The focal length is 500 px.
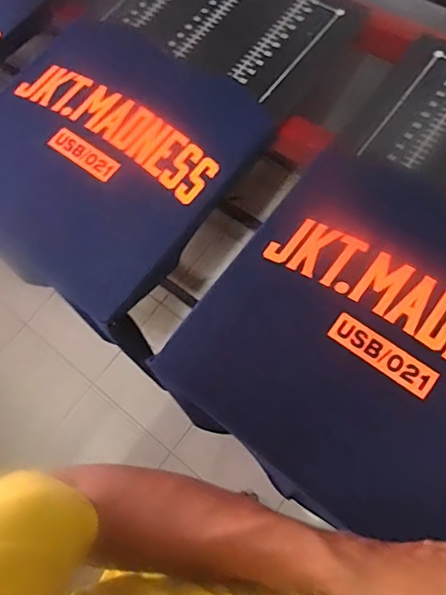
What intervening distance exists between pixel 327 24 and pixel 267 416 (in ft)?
1.853

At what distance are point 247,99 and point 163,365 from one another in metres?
0.389

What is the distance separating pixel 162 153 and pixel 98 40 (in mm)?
262

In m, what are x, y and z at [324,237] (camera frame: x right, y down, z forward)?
(0.123, -0.076, 0.611)

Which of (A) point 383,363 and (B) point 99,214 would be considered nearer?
(A) point 383,363

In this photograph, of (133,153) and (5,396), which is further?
(5,396)

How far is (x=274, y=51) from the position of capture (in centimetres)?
71.3

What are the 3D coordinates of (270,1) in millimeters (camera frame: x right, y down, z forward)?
(72, -450, 738)

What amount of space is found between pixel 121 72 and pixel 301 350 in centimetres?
50.4

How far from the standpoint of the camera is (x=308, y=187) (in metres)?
0.638

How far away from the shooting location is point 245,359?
58.1cm

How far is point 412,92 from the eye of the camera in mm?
657

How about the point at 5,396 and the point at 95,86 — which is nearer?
the point at 95,86

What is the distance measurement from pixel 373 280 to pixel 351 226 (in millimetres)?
75

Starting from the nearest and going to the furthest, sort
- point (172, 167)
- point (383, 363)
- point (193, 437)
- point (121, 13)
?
1. point (383, 363)
2. point (172, 167)
3. point (121, 13)
4. point (193, 437)

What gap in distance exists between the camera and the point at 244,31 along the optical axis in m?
0.729

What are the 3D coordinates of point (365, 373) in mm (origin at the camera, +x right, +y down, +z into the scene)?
(155, 81, 554)

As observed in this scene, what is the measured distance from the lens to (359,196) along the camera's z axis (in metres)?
0.624

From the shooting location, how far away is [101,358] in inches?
55.58

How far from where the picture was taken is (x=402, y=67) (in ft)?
2.184

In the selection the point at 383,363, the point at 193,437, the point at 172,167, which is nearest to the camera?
the point at 383,363

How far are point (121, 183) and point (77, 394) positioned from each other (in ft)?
2.948

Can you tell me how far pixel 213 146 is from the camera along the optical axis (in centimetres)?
67.5
